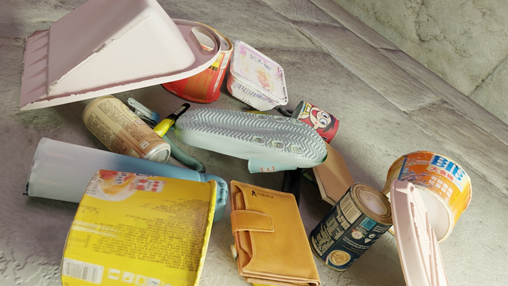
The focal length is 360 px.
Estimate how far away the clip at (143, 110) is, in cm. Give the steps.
Edges: (127, 102), (159, 121)
Physical size across the line of sight ≈ 5.7 cm
Size in pixels = √((159 - 127)² + (121 - 102)²) = 37 px
Distance = focal length · physical size / size in pixels = 360 · 5.7 / 37 = 55.5 cm
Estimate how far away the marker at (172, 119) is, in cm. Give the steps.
Edges: (156, 134), (187, 103)
Physical size across the line of sight ≈ 6.9 cm
Size in pixels = √((187 - 156)² + (134 - 103)²) = 44 px
Distance = focal length · physical size / size in pixels = 360 · 6.9 / 44 = 56.5 cm
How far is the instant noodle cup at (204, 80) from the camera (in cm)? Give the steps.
Edges: (217, 30), (186, 100)
Physical size across the line of sight ≈ 14.8 cm
Size in pixels = √((217 - 186)² + (100 - 30)²) = 77 px
Distance = focal length · physical size / size in pixels = 360 · 14.8 / 77 = 69.2 cm
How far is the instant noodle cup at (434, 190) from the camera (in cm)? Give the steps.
Edges: (394, 161), (458, 218)
Physical size across the line of sight ≈ 15.5 cm
Size in pixels = √((458 - 394)² + (218 - 161)²) = 86 px
Distance = focal length · physical size / size in pixels = 360 · 15.5 / 86 = 64.9 cm
